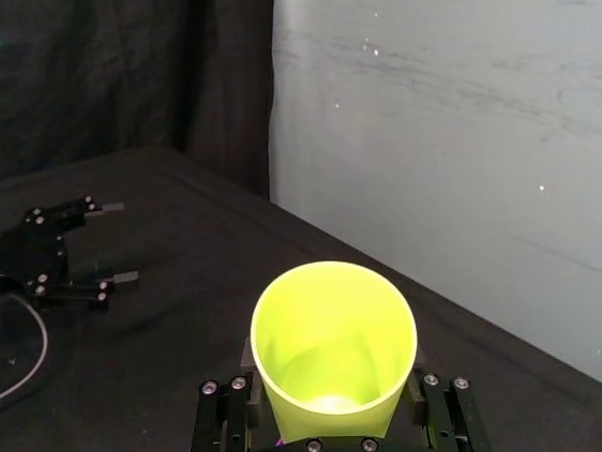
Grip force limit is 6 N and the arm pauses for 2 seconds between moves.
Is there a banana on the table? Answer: No, there is no banana in view.
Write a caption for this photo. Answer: A robot gripper with a bright yellow-green cup over a black-covered surface.
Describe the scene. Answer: A bright yellow-green cup is at the gripper in the foreground, above a surface covered in black cloth. Another black gripper is at the left, with a pale cable near it. Behind are a dark curtain and a plain grey panel.
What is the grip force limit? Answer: 6 N
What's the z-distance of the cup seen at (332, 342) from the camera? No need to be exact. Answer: 19 centimeters
